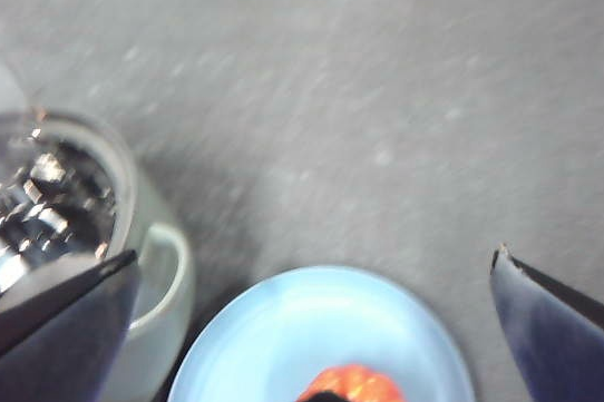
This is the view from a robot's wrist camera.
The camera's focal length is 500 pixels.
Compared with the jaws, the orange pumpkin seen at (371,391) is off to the right.
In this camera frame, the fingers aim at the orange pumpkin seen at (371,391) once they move down.
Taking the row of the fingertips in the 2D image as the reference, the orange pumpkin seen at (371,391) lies below it.
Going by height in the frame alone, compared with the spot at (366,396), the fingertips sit higher.
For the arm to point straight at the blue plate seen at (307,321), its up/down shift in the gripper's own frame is 173 mm down.
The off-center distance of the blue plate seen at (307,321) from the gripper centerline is 7 mm to the left.
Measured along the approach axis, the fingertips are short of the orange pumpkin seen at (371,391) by 110 mm.
